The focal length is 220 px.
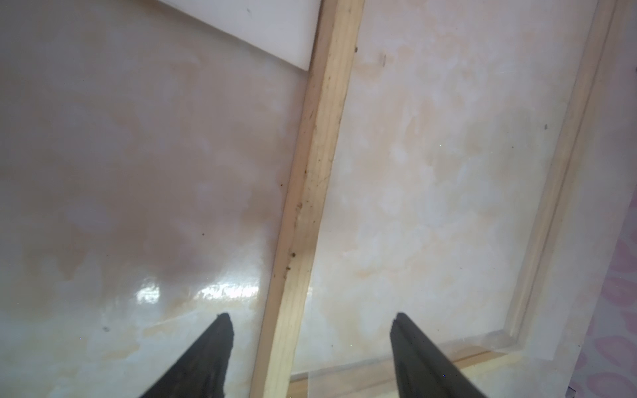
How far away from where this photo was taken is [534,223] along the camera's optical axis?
266 mm

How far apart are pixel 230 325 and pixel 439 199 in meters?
0.177

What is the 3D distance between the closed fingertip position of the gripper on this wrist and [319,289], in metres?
0.057

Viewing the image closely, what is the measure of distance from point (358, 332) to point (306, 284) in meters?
0.077

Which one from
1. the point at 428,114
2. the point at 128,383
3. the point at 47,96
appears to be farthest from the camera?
the point at 428,114

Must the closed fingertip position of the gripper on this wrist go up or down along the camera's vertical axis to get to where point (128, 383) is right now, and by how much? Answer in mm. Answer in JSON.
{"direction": "down", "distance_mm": 35}

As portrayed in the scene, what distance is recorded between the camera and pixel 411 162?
0.167 metres

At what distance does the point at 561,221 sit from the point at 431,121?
0.289 metres

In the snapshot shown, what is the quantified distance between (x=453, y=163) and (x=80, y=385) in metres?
0.264

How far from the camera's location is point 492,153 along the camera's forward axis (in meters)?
0.207

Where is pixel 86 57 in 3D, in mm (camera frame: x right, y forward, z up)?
(-87, 86, 51)

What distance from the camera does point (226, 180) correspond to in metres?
0.114

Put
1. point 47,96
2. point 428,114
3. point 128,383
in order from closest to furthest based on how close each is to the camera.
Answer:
point 47,96 < point 128,383 < point 428,114

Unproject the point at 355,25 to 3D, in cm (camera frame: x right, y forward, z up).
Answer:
(2.4, 11.8, 8.6)

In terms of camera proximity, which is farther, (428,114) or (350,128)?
(428,114)

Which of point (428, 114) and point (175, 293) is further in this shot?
point (428, 114)

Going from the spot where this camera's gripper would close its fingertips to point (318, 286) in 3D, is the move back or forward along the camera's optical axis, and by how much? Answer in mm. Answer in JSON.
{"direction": "forward", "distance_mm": 55}

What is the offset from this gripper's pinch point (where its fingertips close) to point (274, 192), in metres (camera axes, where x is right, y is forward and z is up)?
(-0.020, 0.031, 0.054)

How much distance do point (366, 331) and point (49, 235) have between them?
0.192 meters

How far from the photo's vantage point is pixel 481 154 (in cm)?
20.1

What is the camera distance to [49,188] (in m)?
0.088

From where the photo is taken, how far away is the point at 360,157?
146 mm

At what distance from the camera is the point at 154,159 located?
0.100 meters

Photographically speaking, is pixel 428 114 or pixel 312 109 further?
pixel 428 114

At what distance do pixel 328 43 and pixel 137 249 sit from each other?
132mm

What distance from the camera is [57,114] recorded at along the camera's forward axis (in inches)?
3.36

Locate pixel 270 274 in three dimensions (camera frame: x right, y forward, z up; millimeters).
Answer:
(-24, 133, -42)
